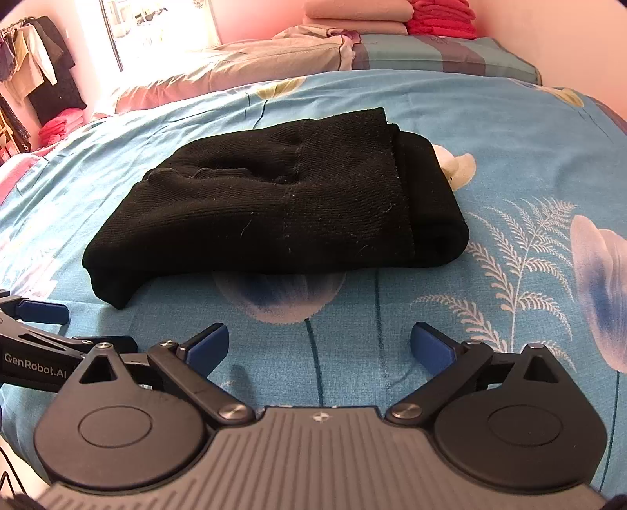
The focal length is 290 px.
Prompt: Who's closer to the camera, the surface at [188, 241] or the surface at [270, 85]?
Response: Closer: the surface at [188, 241]

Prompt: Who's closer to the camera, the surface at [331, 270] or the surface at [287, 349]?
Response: Closer: the surface at [287, 349]

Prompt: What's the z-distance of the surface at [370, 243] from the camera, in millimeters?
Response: I'd estimate 144 mm.

